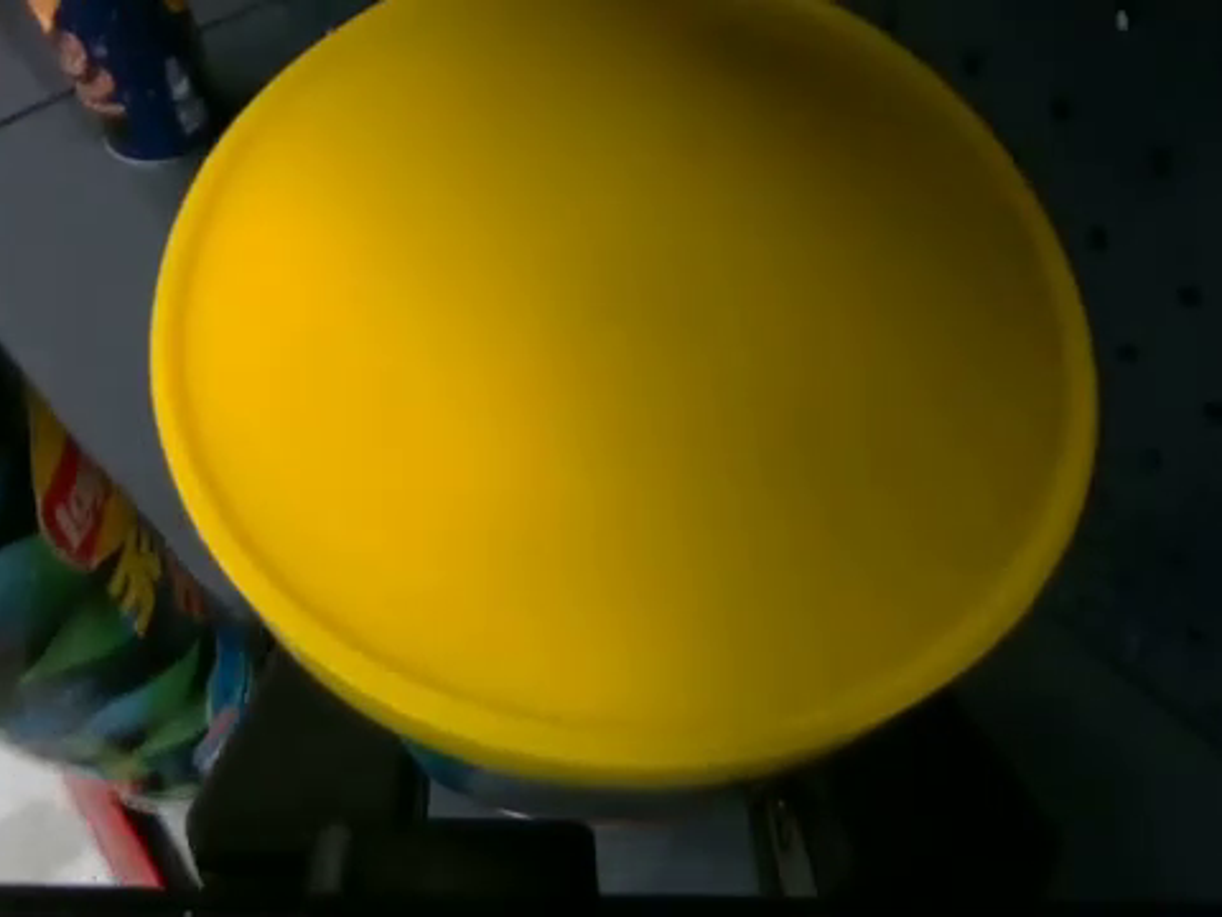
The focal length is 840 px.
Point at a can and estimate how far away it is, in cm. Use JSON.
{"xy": [128, 39], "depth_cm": 35.6}
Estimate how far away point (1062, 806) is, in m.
0.27
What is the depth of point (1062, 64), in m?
0.20
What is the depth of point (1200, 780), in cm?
26.7
